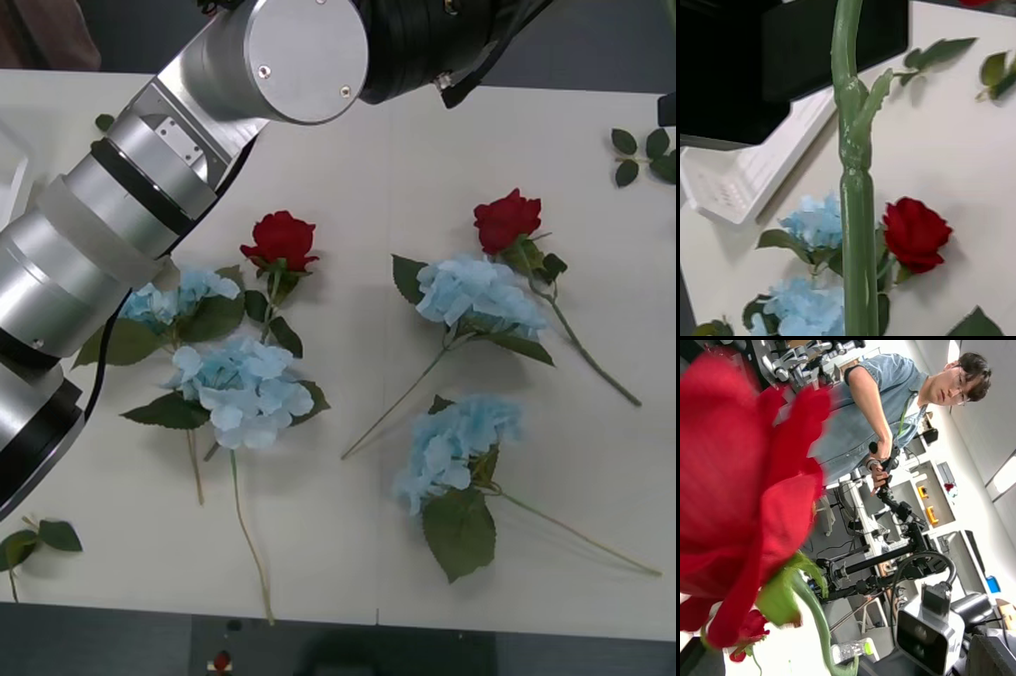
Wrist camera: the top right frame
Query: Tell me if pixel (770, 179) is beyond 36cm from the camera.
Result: yes
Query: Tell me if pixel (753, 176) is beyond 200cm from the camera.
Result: no
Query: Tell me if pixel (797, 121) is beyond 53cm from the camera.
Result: yes
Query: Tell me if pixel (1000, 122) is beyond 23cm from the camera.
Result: yes
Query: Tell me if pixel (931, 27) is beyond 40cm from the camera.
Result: yes
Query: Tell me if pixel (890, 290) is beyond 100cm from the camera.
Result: no
